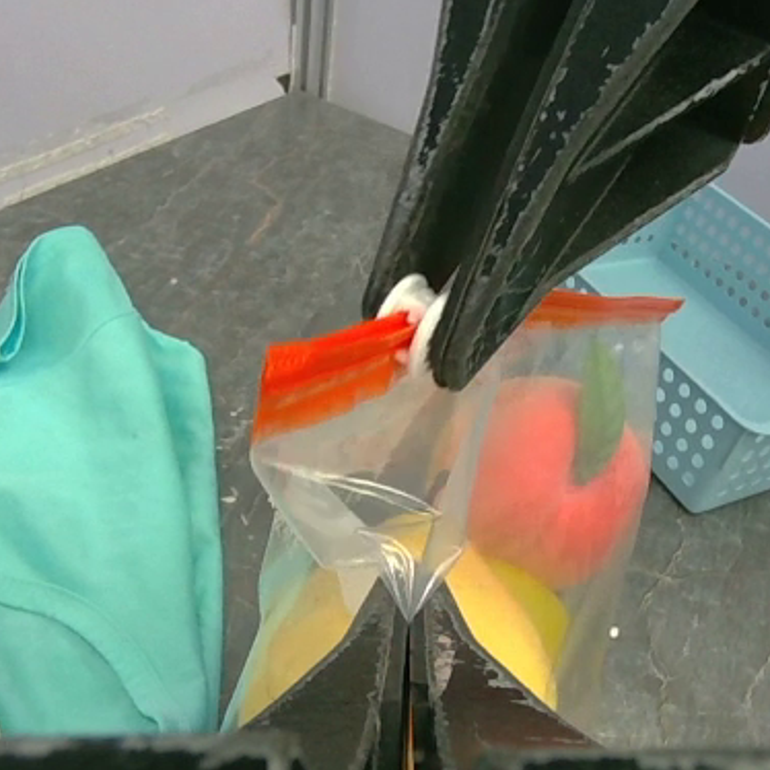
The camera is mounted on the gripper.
The teal cloth at (1,542) lies to the gripper's left.
The forward distance from the fingertips along the gripper's pointing direction to the teal cloth at (1,542) is 5.6 in.
